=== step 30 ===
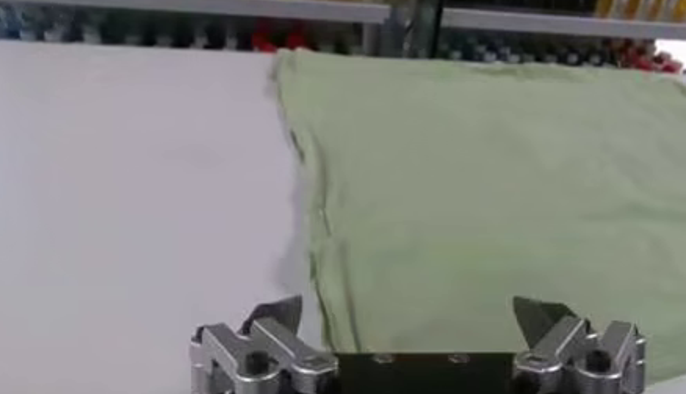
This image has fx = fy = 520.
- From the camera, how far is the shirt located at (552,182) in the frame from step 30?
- About 40.9 cm
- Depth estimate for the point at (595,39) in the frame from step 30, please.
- About 143.4 cm
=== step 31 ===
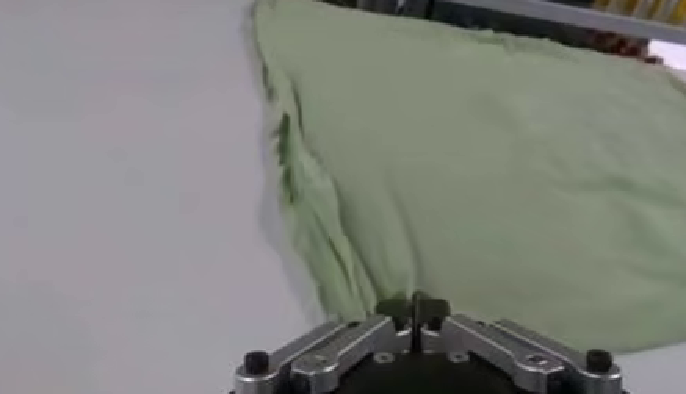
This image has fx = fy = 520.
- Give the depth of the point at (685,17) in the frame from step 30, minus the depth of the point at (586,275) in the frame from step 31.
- 95.6 cm
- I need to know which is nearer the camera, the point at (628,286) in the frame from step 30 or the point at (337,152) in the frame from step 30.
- The point at (628,286) in the frame from step 30
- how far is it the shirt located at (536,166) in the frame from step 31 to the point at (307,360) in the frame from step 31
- About 26.1 cm
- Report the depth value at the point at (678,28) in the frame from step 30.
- About 123.1 cm
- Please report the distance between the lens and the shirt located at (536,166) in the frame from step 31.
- About 36.8 cm
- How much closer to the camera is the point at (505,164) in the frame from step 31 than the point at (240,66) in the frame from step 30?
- 18.5 cm
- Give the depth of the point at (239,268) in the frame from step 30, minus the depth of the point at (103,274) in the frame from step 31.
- 7.6 cm
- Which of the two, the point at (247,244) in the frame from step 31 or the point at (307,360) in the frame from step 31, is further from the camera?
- The point at (247,244) in the frame from step 31
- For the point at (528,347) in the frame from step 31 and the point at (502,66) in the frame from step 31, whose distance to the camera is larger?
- The point at (502,66) in the frame from step 31
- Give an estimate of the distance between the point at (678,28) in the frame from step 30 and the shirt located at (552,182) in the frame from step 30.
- About 114.5 cm
